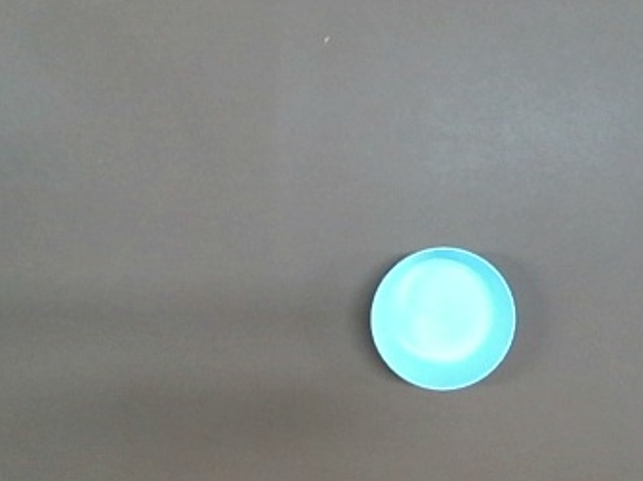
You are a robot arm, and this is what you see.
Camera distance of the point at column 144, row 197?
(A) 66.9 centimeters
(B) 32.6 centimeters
(A)
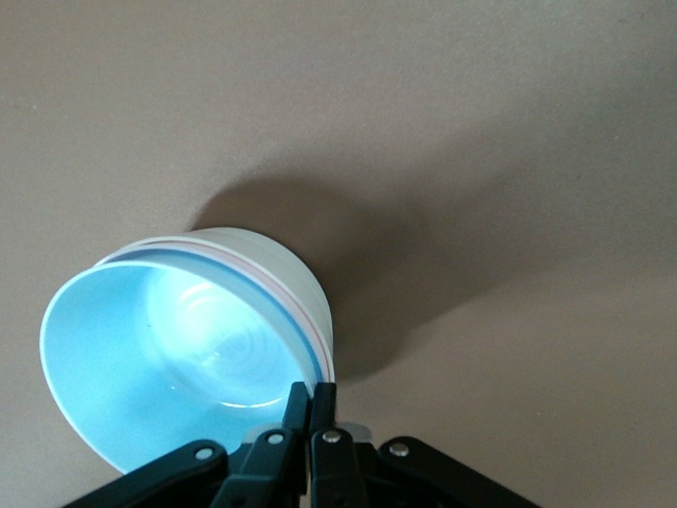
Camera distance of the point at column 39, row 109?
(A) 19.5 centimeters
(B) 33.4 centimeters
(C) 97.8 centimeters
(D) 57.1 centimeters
(A)
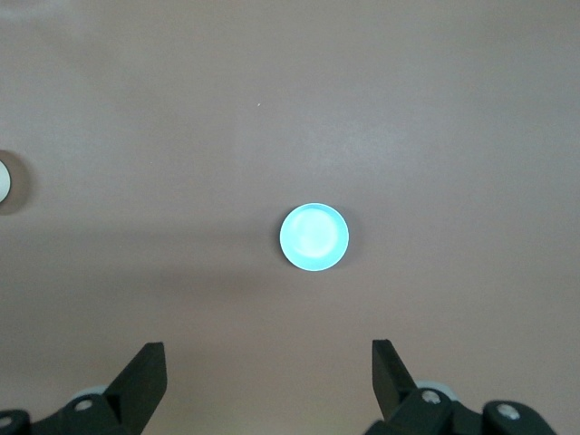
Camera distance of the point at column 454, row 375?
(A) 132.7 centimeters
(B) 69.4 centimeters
(B)
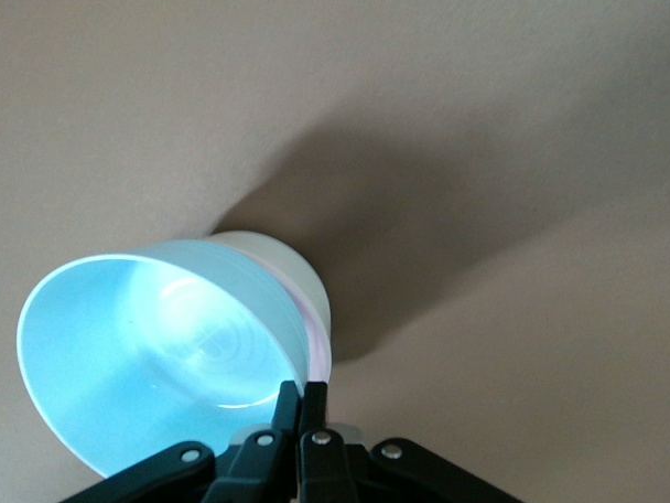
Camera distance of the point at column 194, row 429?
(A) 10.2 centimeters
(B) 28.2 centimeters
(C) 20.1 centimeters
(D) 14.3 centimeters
(C)
